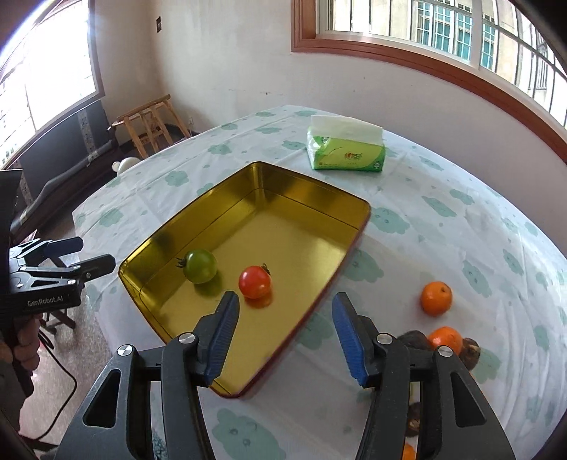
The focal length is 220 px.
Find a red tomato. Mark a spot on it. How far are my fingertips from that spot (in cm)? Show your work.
Where the fingertips would meet: at (286, 299), depth ≈ 12.9 cm
Red tomato: at (254, 281), depth ≈ 19.6 cm
Forward = object depth − fingertip depth = 19.6 − 12.9 = 6.7 cm
Right of the fingertips ≈ -2.8 cm
Down from the fingertips ≈ 0.2 cm
Total distance = √(forward² + right² + down²) = √(6.7² + (-2.8)² + 0.2²) = 7.3 cm
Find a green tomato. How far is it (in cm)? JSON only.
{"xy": [197, 264], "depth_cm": 20.3}
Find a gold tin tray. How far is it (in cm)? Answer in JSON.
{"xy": [288, 221], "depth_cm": 28.2}
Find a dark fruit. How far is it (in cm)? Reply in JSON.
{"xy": [414, 339], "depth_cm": 14.6}
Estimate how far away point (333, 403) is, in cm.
14.3
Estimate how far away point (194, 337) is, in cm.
7.4
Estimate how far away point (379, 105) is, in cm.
66.1
